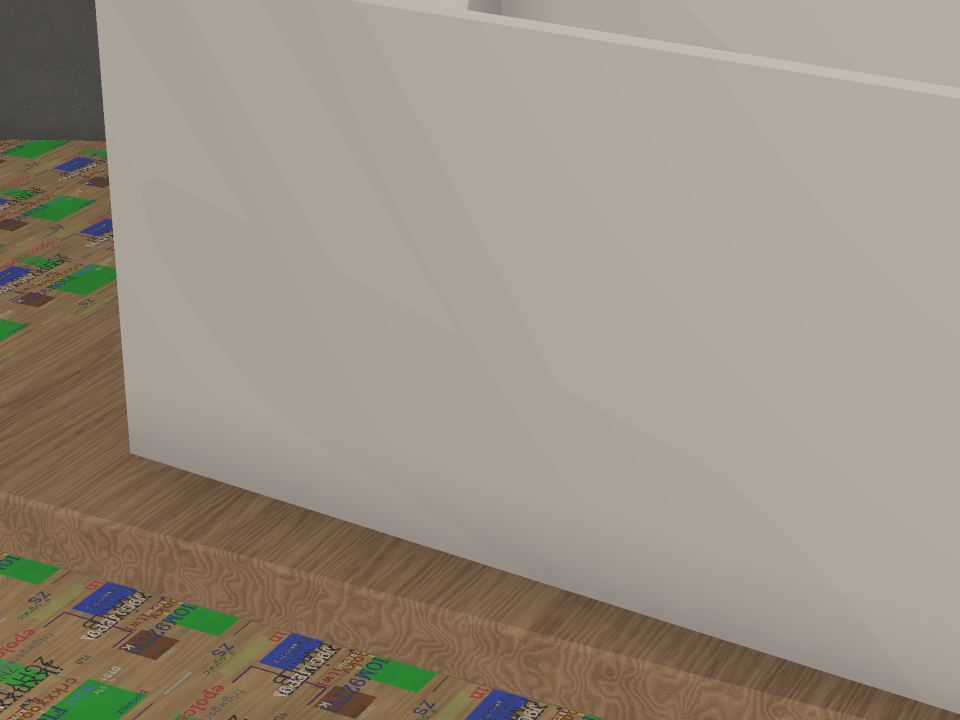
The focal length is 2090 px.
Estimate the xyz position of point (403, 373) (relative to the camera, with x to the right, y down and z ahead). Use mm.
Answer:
(-30, 5, 820)

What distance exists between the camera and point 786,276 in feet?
2.331

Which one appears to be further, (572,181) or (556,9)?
(556,9)

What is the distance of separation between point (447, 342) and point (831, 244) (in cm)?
17.0

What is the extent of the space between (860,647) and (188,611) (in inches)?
61.34

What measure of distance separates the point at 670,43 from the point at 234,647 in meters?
1.536

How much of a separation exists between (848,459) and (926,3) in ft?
1.038

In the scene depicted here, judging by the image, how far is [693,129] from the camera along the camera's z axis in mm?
711

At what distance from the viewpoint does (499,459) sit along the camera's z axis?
0.808m

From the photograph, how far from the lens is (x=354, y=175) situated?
2.623ft

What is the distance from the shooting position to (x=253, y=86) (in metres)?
0.812

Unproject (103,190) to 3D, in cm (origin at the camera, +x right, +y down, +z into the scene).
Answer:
(-62.9, -28.3, 349.0)

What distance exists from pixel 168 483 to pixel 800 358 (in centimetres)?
30.7

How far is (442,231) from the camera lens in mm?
785

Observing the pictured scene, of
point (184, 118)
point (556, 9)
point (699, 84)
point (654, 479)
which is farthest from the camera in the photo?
point (556, 9)

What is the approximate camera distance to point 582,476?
0.788 meters

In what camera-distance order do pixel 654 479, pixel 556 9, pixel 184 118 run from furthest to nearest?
1. pixel 556 9
2. pixel 184 118
3. pixel 654 479

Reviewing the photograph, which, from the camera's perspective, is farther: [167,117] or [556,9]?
[556,9]

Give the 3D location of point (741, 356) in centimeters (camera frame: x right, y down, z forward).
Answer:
(9.1, -0.1, 73.1)

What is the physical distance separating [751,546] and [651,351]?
0.261 ft

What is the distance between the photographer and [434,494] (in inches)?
32.79

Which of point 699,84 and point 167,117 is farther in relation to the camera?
point 167,117

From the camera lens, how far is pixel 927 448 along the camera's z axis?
70.3 cm
